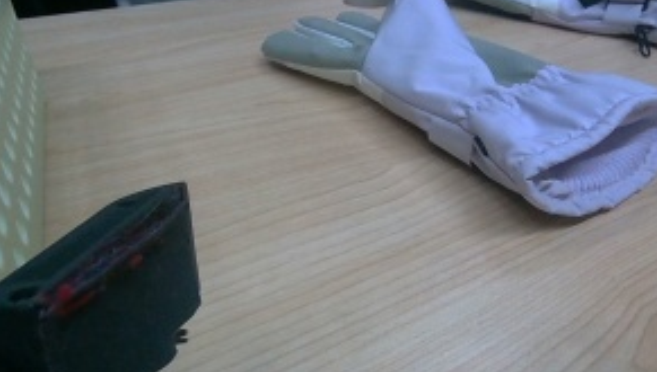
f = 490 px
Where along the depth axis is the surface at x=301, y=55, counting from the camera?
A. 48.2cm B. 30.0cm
B. 30.0cm
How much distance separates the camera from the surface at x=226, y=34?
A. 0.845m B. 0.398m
B. 0.398m
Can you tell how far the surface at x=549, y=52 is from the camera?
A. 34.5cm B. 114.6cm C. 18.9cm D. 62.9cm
A. 34.5cm
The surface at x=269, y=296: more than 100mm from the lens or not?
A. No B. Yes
B. Yes
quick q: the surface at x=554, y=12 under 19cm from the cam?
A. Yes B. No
B. No
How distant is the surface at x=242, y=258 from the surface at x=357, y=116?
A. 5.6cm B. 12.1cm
B. 12.1cm
